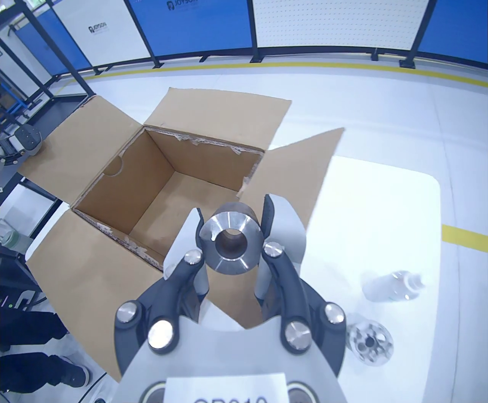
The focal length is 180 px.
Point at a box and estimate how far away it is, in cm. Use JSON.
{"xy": [131, 182], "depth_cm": 43.5}
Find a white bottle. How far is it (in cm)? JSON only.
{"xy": [398, 286], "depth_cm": 22.0}
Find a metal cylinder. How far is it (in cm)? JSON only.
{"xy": [233, 238], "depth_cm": 10.6}
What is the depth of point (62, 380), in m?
0.76
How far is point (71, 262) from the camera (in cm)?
26.7
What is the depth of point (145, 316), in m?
0.07
